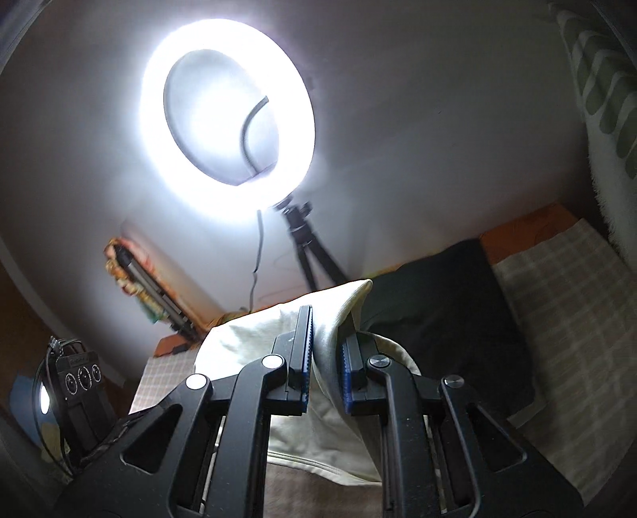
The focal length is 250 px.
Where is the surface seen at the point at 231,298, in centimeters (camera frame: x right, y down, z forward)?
(-20.3, 10.6, 51.8)

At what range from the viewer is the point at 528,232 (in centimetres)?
32.7

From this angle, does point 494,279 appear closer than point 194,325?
Yes

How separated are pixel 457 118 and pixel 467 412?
357mm

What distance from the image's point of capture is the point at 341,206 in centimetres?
37.5

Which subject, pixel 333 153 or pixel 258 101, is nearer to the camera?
pixel 258 101

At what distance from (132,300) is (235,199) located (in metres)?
0.562

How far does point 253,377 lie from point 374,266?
1.306 ft

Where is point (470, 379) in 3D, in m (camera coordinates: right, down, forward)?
(0.126, 0.109, 0.157)

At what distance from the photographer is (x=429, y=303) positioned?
22.6 centimetres

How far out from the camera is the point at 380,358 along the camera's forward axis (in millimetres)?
81

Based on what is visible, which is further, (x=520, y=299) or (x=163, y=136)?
(x=163, y=136)

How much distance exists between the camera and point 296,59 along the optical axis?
9.57 inches

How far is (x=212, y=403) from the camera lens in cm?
6.0

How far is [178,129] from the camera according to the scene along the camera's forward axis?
278 mm

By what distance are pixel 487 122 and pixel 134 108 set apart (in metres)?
0.565

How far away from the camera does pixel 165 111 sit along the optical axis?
9.65 inches

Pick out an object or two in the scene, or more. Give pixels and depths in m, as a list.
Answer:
- folded tripod (151, 284): 0.448 m
